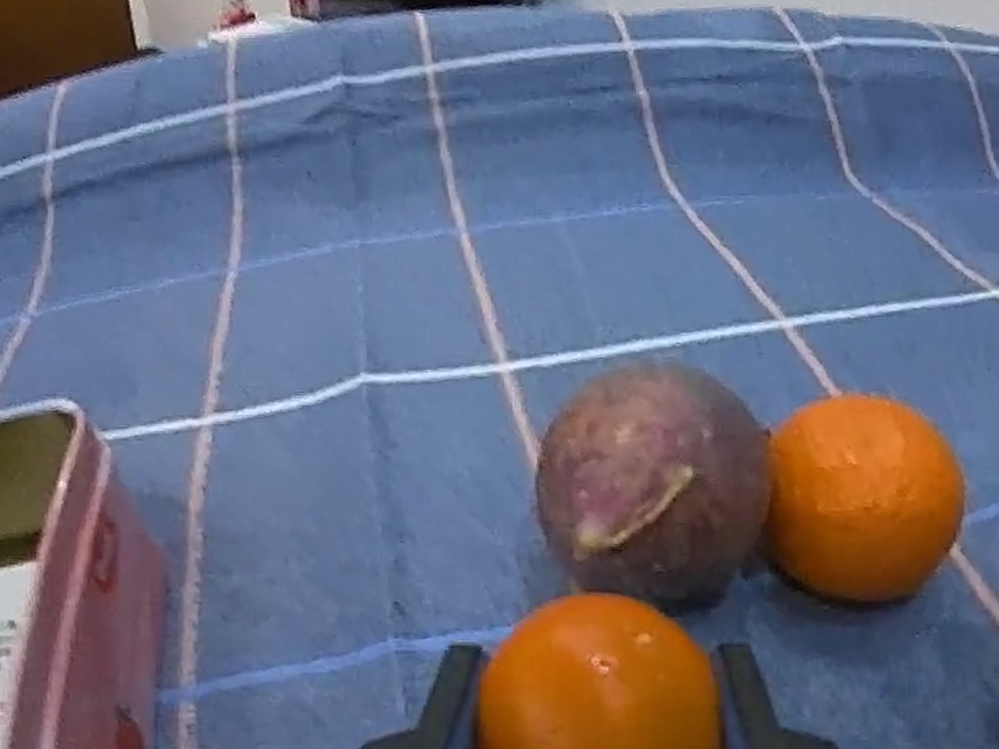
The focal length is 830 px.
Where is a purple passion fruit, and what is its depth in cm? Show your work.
Location: (653, 483)
Edge pixels: (538, 457), (769, 506)
Size in the image = √((769 - 538)² + (506 - 457)²) = 236 px
True size ≈ 4.5 cm
Depth = focal length × true size / size in the image = 830 × 4.5 / 236 = 15.8 cm
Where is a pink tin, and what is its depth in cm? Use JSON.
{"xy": [86, 619], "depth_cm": 12.7}
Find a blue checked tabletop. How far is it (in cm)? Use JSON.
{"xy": [895, 184], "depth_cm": 34.9}
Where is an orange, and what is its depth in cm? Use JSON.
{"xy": [602, 741], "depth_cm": 9.4}
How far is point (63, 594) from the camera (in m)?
0.123
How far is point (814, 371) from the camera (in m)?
0.239
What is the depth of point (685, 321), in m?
0.258
